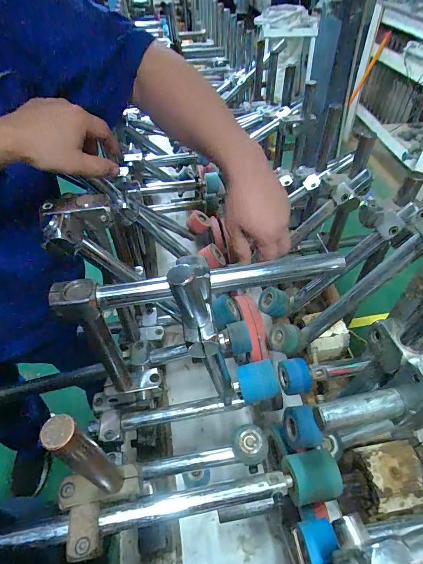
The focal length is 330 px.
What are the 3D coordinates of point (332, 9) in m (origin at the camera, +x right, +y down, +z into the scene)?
(0.244, -0.550, 0.659)

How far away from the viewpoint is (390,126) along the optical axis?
2370 millimetres

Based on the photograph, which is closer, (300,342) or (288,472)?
(288,472)

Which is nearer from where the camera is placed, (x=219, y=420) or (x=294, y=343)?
(x=294, y=343)

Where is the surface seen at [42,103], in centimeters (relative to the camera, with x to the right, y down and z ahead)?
(-19.8, -20.9, 38.3)

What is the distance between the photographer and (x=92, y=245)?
40.5 cm

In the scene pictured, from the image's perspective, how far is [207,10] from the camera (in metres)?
1.812

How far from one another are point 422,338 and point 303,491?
220 millimetres

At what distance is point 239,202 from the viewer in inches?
16.99

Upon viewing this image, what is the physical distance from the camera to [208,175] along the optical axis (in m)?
0.796

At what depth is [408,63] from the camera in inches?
81.10

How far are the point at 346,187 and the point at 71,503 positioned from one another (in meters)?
0.593

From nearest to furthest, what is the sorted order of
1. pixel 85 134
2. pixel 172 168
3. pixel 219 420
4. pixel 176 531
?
pixel 85 134 → pixel 176 531 → pixel 219 420 → pixel 172 168

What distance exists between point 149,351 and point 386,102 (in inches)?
105.15

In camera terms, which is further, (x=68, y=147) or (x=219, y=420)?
(x=219, y=420)

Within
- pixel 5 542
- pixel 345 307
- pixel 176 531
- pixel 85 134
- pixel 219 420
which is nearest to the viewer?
pixel 5 542

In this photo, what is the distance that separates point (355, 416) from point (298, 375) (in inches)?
7.05

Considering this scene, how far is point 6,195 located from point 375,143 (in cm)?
55.4

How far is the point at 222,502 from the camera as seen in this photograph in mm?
353

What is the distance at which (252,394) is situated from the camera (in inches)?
18.09

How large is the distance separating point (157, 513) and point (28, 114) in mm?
463

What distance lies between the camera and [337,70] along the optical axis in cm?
71.5

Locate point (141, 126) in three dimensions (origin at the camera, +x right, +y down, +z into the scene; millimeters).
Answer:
(-196, -437, 917)
